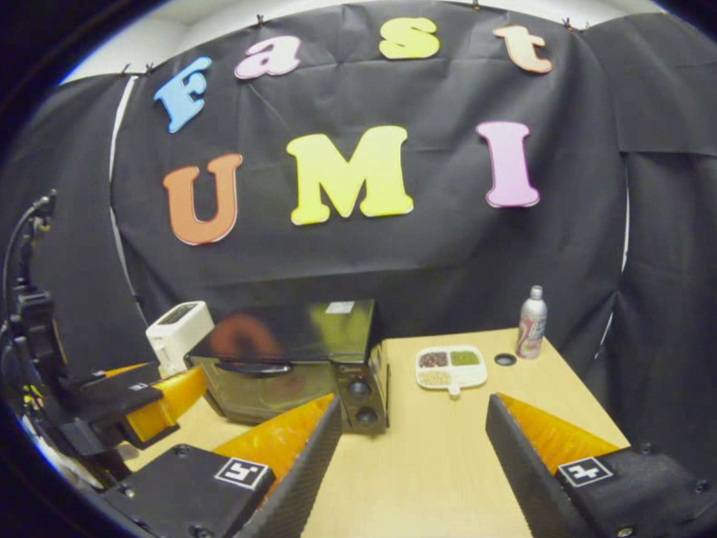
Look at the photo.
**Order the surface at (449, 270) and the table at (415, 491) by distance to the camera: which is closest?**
table at (415, 491)

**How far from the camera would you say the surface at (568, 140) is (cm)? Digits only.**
62.3

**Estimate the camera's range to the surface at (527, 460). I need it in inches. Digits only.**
2.6

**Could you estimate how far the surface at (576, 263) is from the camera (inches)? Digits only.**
27.5

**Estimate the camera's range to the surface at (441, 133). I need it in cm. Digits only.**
70.6

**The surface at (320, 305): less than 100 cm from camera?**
yes

